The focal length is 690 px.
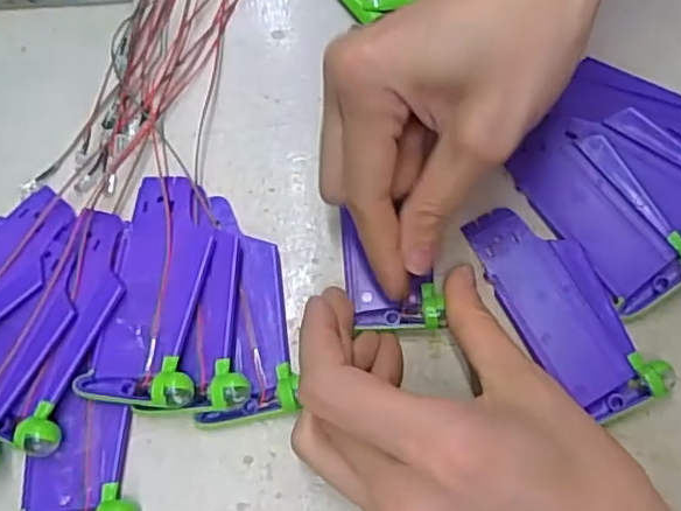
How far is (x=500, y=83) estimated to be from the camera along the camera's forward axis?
20.9 centimetres

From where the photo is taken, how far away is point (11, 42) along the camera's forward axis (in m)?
0.310

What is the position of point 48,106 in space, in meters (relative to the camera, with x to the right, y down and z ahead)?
(-0.125, -0.064, 0.301)

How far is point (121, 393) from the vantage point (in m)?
0.249

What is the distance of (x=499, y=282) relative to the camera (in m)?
0.268

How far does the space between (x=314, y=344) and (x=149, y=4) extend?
180 mm

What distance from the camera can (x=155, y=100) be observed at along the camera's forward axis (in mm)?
295

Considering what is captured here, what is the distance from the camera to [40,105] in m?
0.302

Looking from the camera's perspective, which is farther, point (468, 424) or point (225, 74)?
point (225, 74)

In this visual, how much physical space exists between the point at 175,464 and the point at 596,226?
185 mm

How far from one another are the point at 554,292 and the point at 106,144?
191 mm

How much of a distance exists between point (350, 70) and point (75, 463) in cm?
16.8

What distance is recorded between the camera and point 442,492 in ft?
0.625

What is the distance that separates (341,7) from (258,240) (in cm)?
11.7

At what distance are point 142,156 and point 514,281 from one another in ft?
0.522

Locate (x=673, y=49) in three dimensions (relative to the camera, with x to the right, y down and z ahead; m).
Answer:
(0.147, -0.091, 0.296)

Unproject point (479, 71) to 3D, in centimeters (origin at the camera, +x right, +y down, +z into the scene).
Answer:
(4.3, -5.6, 20.8)

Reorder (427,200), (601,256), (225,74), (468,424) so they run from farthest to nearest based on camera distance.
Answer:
(225,74) > (601,256) > (427,200) > (468,424)

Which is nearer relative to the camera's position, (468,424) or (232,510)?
(468,424)

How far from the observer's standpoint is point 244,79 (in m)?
0.300

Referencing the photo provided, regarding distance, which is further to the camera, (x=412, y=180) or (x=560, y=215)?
(x=560, y=215)

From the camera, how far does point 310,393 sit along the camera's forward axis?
203mm

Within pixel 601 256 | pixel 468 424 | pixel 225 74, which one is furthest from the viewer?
pixel 225 74
